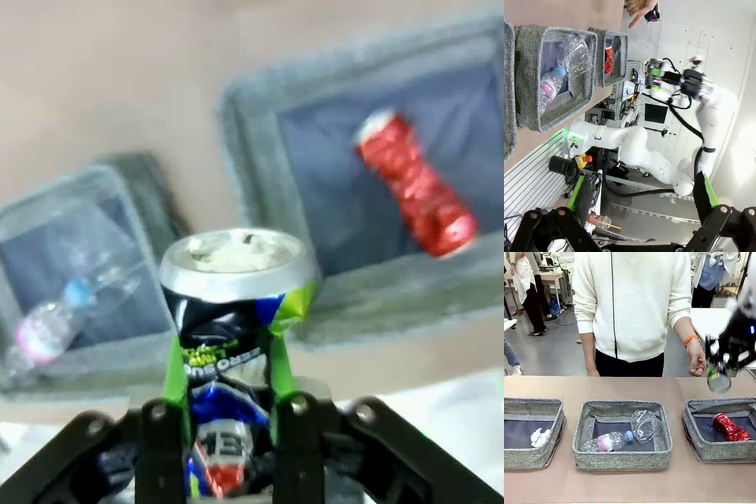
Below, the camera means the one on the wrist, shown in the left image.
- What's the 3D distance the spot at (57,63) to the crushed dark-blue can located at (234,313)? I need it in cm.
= 39.8
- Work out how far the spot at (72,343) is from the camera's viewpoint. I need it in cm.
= 46.2
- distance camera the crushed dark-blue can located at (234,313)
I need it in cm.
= 11.1
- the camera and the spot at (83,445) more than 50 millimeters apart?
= yes
